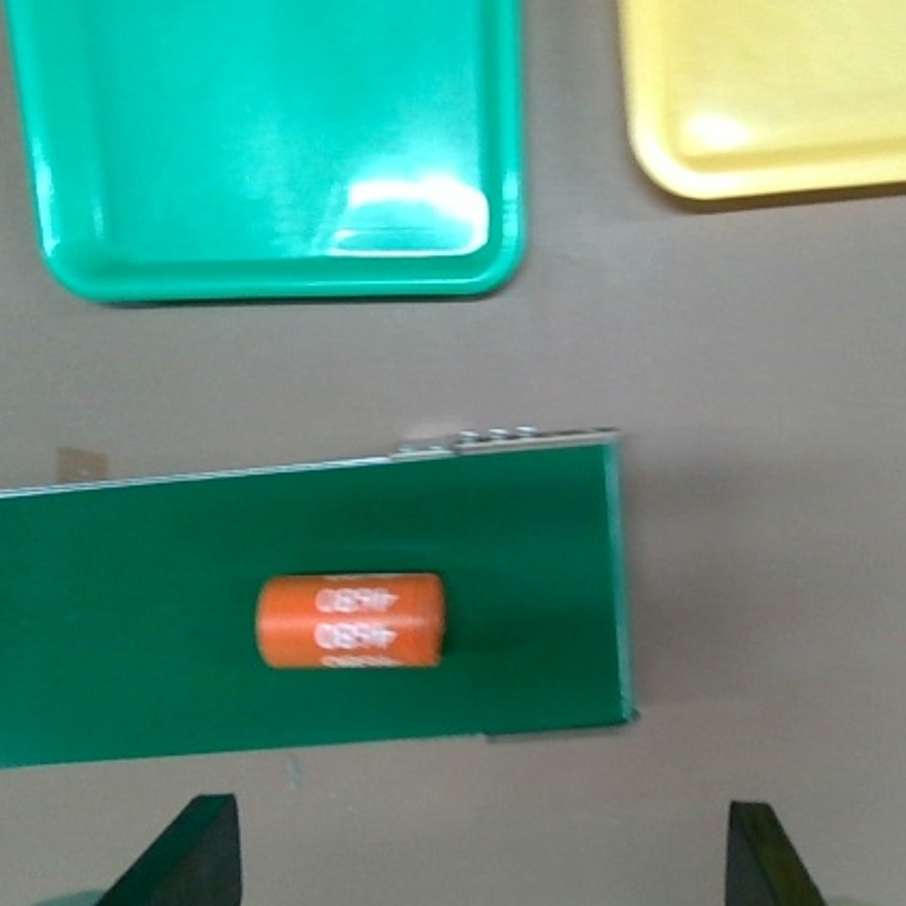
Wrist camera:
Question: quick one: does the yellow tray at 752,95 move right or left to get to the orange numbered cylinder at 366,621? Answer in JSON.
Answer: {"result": "left"}

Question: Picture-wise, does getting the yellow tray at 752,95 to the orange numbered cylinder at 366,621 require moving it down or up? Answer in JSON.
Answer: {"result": "down"}

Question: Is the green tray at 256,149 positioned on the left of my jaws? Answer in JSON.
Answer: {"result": true}

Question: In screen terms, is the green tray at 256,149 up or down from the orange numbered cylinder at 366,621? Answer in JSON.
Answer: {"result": "up"}

